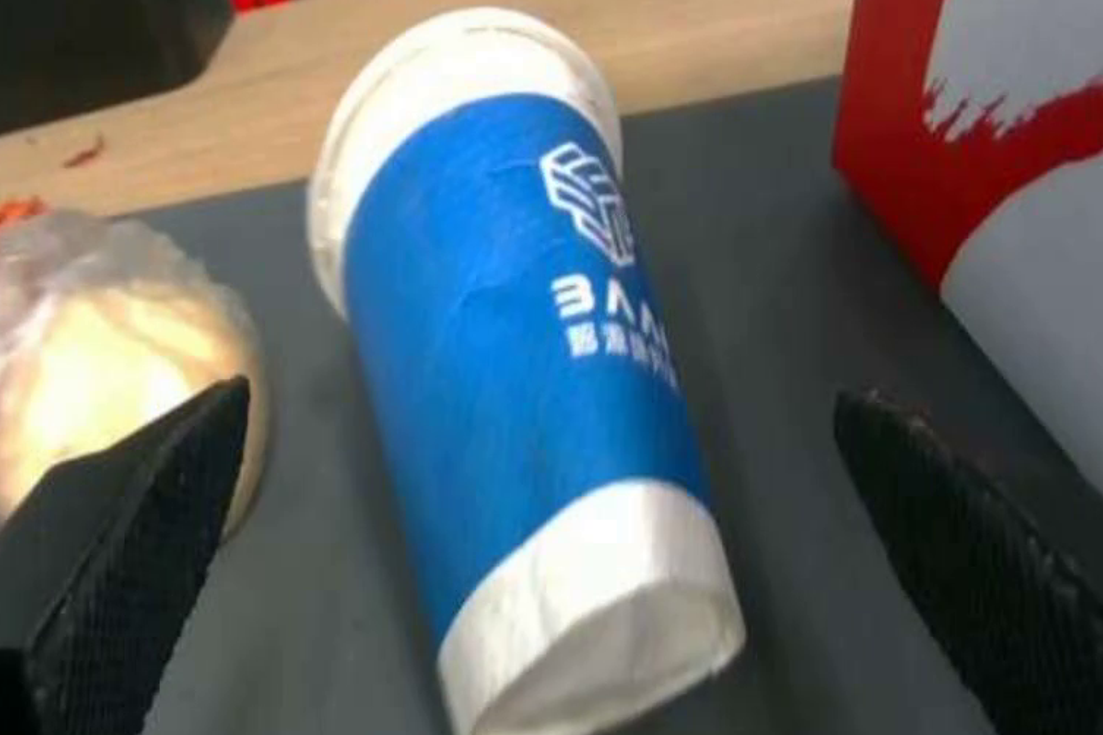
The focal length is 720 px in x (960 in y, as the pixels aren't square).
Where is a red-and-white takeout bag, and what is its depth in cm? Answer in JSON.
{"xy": [1034, 133], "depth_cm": 14.3}
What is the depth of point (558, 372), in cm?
13.6
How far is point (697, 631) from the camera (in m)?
0.136
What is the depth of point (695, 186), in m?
0.274
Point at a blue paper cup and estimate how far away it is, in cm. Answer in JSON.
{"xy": [522, 398], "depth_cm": 13.5}
